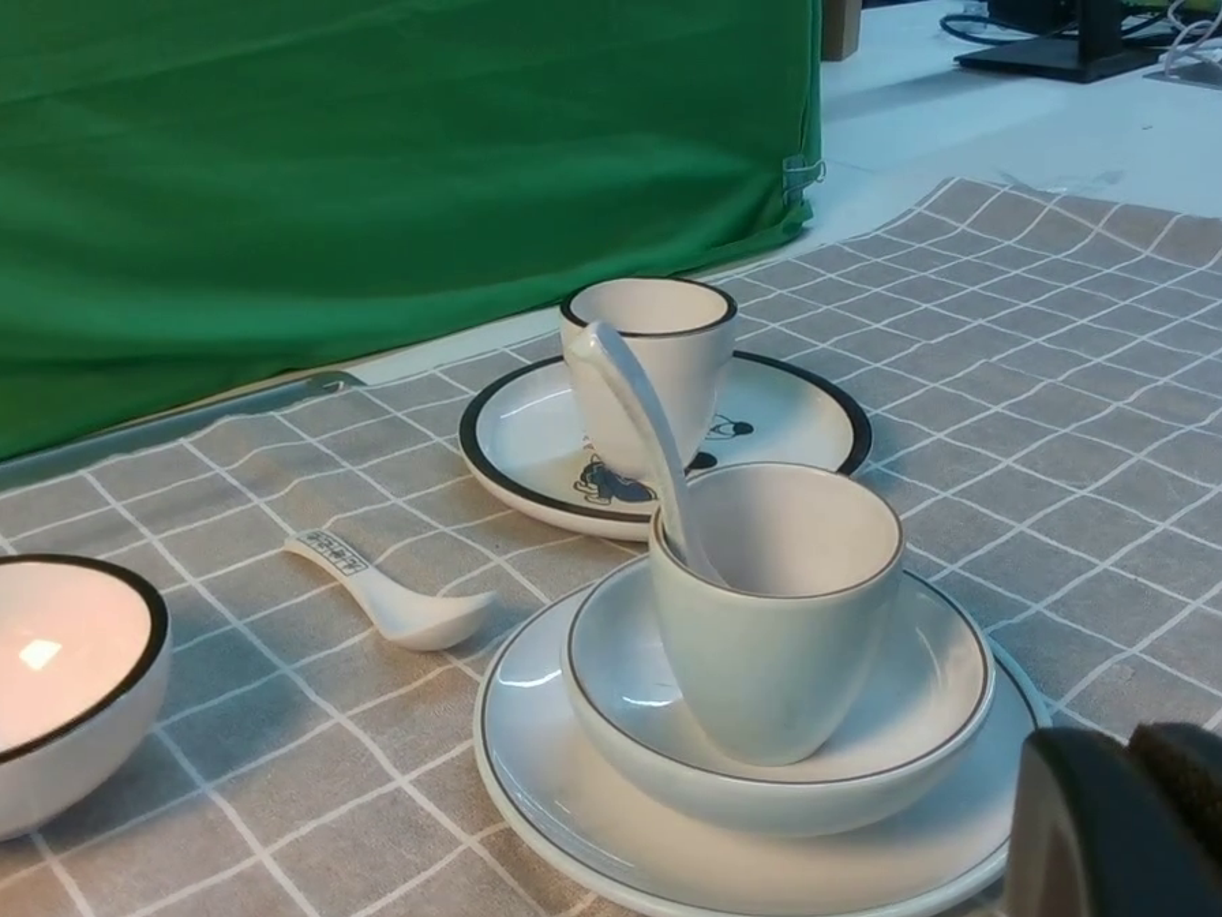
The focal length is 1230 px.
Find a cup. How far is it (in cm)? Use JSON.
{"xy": [772, 639], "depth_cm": 33.8}
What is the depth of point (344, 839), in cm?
37.4
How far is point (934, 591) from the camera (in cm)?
39.9
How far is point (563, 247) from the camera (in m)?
0.78
